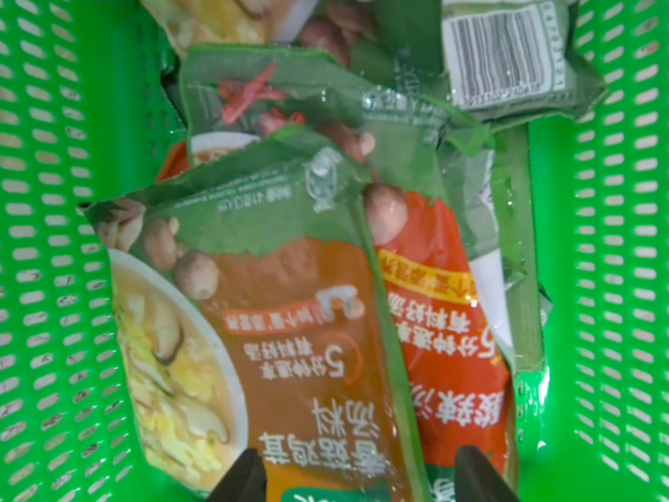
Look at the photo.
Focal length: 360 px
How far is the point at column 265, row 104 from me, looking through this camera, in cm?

It's 10.5 centimetres away.

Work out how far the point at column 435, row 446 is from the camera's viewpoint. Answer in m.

The camera is 0.098 metres from the point at column 435, row 446.

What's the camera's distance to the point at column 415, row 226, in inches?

3.6 inches from the camera.

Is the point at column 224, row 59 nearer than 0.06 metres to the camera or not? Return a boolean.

False

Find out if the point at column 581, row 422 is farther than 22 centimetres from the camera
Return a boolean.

False

